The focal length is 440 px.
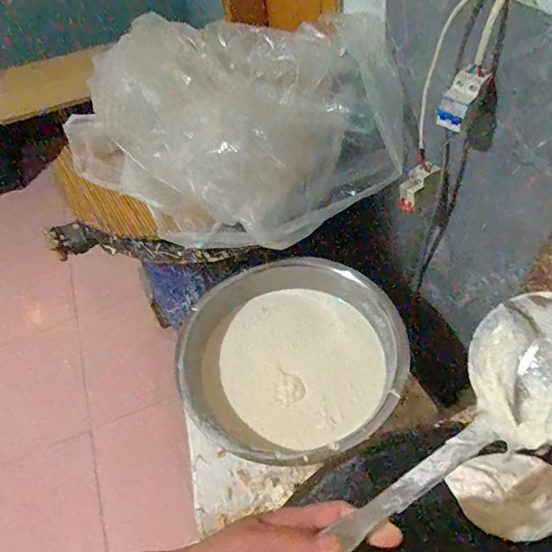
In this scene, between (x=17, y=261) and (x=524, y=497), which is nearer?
(x=524, y=497)

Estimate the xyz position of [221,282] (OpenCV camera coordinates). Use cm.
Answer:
(-10.5, 1.2, 84.3)

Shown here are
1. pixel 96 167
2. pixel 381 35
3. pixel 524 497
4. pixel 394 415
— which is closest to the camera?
pixel 524 497

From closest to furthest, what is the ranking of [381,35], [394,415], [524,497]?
[524,497] → [394,415] → [381,35]

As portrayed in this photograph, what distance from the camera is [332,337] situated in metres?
0.810

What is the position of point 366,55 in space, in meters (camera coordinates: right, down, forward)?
(0.158, -0.387, 0.770)

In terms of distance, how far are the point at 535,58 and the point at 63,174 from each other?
2.610 ft

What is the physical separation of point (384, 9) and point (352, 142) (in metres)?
0.222

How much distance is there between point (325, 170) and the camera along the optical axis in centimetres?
79.1

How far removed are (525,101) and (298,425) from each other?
578mm

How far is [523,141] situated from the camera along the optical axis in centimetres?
57.7

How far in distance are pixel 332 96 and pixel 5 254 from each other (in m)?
0.704

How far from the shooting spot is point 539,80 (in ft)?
1.713

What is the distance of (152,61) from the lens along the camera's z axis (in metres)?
0.827

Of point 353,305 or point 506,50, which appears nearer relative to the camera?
point 506,50

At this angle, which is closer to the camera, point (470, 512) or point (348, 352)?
point (470, 512)

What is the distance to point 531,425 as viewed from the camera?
32.7 centimetres

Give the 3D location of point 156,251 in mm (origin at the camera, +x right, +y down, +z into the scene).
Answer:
(-220, -44, 806)

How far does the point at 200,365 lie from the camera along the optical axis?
2.842 feet

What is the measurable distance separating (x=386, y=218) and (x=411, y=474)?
0.517m

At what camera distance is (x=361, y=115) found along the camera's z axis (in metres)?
0.764

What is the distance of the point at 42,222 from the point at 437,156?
736 mm

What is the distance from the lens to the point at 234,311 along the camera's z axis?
0.873 meters
